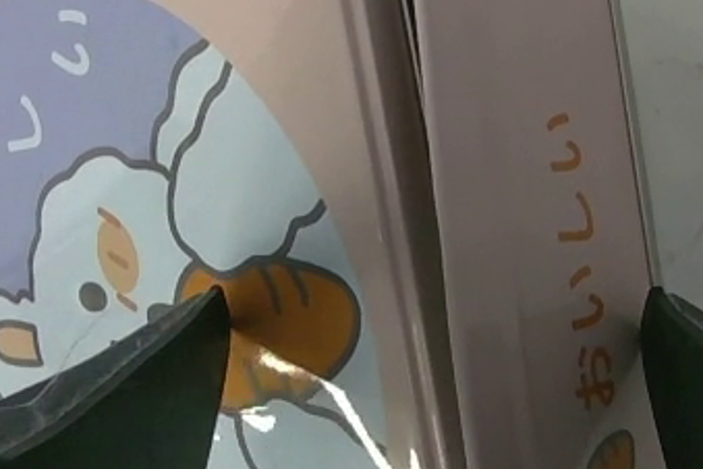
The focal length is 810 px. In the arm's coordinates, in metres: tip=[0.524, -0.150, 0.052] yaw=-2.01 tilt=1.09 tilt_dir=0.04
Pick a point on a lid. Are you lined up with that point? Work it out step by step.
Lid: at (158, 104)
Spot straight below the gripper: (431, 314)
Error right in the picture ≈ -0.031 m
Error up in the picture ≈ 0.037 m
Picture right, in the arm's axes = (cos(yaw), sin(yaw)) = (cos(-2.01), sin(-2.01)) = (-0.425, -0.905)
Picture up, in the arm's axes = (-sin(yaw), cos(yaw)) = (0.905, -0.425)
Move = error right × picture right + error up × picture up = -0.031 × (-0.425, -0.905) + 0.037 × (0.905, -0.425) = (0.047, 0.012) m
Target = tip + move = (0.524, -0.150) + (0.047, 0.012) = (0.571, -0.138) m
Length of the move = √(0.047² + 0.012²) = 0.049 m
Lined up (within 0.02 m)? 0.049 ≥ 0.02, so no
